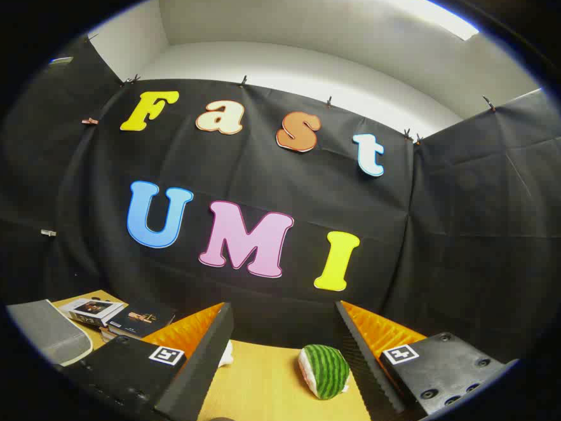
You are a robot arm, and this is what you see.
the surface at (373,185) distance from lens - 102.2 cm
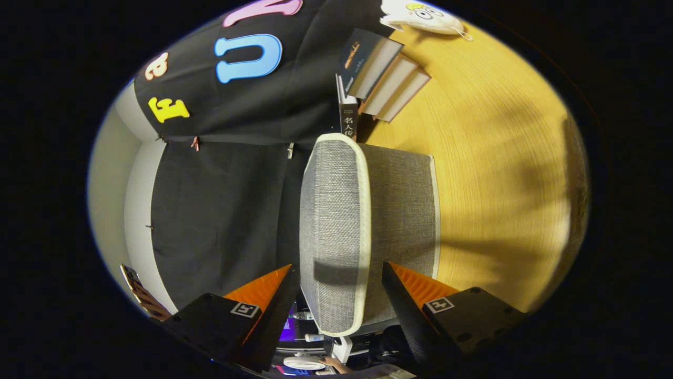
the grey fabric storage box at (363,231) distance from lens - 14.0 cm
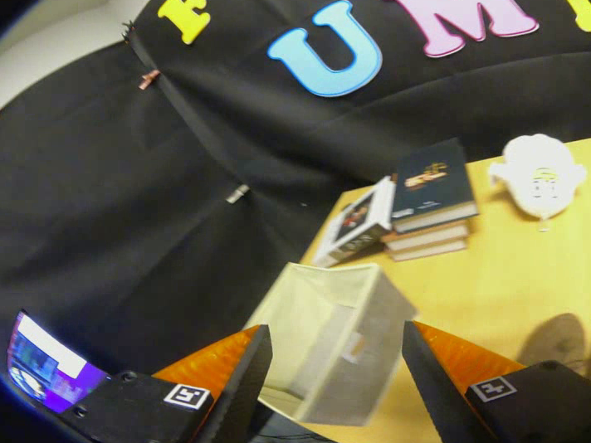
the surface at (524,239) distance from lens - 35.7 cm
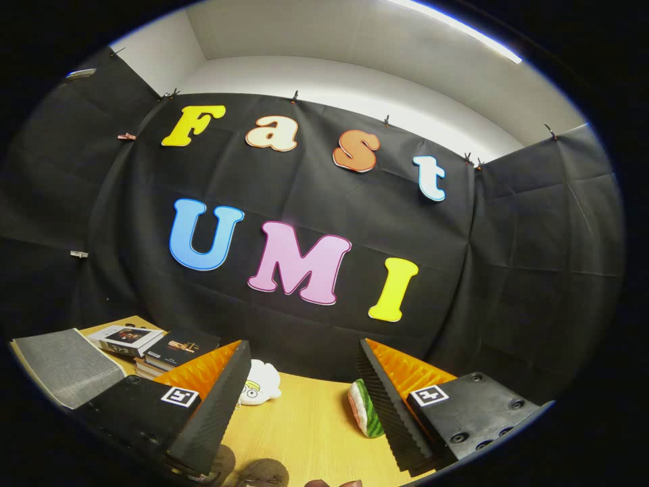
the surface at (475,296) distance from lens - 86.4 cm
